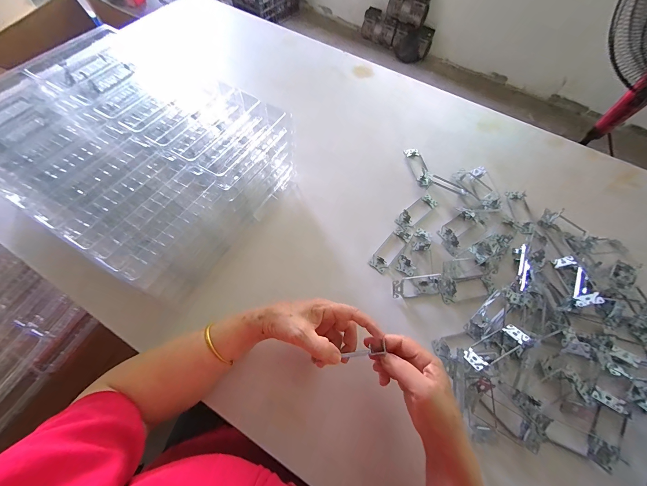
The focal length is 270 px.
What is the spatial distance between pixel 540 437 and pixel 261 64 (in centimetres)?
97.8

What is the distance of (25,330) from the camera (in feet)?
2.04

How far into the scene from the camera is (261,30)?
804mm

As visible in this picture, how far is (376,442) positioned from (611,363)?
418 mm

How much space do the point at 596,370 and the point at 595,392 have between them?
3.3cm

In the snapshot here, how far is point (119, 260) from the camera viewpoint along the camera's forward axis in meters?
0.35

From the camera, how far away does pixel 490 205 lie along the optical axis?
57.9cm

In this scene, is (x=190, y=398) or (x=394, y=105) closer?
(x=190, y=398)

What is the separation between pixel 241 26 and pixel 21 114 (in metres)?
0.61

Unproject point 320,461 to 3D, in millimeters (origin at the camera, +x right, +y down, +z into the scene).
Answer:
(-5, 305, 383)

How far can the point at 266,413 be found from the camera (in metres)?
0.42

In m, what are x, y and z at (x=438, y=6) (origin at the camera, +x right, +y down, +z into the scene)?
(0.885, -1.820, 2.110)

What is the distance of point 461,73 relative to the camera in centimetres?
206.5

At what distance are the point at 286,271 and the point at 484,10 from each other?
2630 millimetres

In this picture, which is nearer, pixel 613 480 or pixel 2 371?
pixel 613 480

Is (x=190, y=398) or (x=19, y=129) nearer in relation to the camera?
(x=190, y=398)

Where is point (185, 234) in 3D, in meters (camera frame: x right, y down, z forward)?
(-0.188, -0.011, 0.374)

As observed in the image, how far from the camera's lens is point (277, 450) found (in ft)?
1.30

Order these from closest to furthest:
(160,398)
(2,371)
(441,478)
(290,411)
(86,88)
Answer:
(441,478)
(160,398)
(290,411)
(86,88)
(2,371)

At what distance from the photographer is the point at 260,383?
0.44 m

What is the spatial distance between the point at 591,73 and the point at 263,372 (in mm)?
2593

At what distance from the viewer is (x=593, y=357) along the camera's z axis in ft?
1.46

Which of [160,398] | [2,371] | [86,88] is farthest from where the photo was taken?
[2,371]
